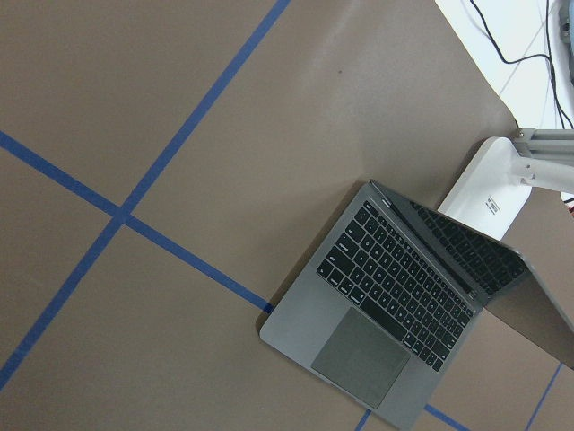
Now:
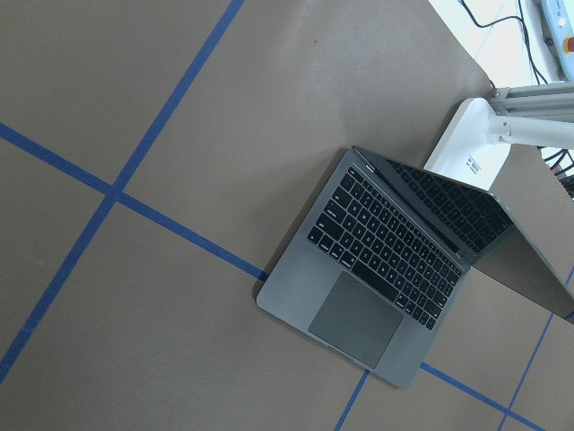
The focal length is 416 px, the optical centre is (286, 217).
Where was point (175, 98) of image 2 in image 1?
[192, 122]
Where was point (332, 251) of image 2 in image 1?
[341, 286]
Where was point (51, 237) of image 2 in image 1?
[53, 258]
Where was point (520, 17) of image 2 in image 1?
[548, 55]
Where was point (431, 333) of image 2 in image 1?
[438, 375]
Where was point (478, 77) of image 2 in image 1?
[503, 116]
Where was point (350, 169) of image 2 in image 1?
[365, 203]
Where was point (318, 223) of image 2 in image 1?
[329, 256]
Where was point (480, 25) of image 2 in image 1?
[507, 61]
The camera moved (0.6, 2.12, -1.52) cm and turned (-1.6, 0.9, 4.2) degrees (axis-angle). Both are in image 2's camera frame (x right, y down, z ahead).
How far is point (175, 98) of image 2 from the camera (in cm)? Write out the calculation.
Match in image 1: (192, 122)
Lens distortion: small
Corrected for the turn = (192, 122) rotated by (1.6, -0.9, -4.2) degrees = (177, 117)
Shift in y = 117 − 98 = 19 px
Pixels from centre = 117 − 217 = -100 px
Depth = (focal length × move down − pixels from centre × move ahead) / shift = (416 × 2.12 − (-100) × (-1.52)) / 19 = (881.92 − 152) / 19 = 729.92 / 19 = 38.4 cm
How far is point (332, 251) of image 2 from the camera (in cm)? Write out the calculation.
Match in image 1: (341, 286)
Lens distortion: small
Corrected for the turn = (341, 286) rotated by (1.6, -0.9, -4.2) degrees = (339, 270)
Shift in y = 270 − 251 = 19 px
Pixels from centre = 270 − 217 = 53 px
Depth = (focal length × move down − pixels from centre × move ahead) / shift = (416 × 2.12 − 53 × (-1.52)) / 19 = (881.92 − (-80.56)) / 19 = 962.48 / 19 = 50.7 cm
